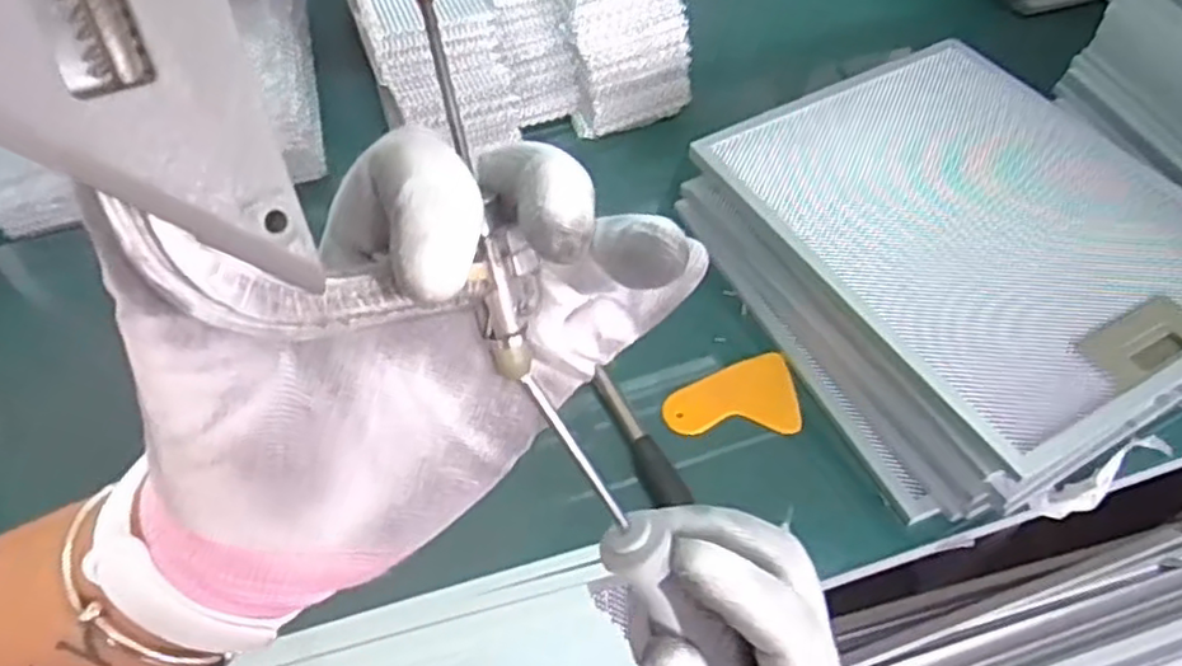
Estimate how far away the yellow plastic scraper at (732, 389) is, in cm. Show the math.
Opposite edges: (661, 407), (800, 406)
Physical size ≈ 10.5 cm
Size in the image = sqrt((800 - 661)^2 + (407 - 406)^2) = 139 px
Focal length ≈ 830 px
Depth = focal length * physical size / size in the image = 830 * 10.5 / 139 = 62.7 cm
